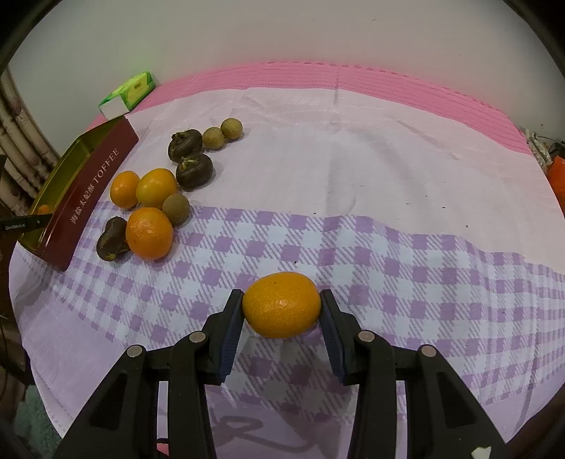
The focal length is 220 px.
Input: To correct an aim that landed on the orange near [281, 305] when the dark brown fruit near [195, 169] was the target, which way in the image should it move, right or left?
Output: left
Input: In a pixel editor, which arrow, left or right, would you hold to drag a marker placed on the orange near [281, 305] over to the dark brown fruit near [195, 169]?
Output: left
